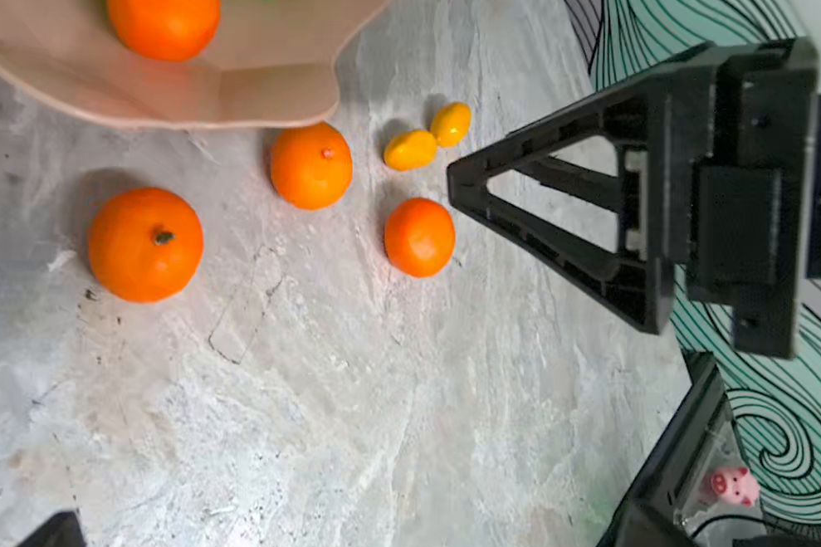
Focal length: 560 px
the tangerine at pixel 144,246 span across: 4.1 centimetres
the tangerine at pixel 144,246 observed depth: 20.7 centimetres
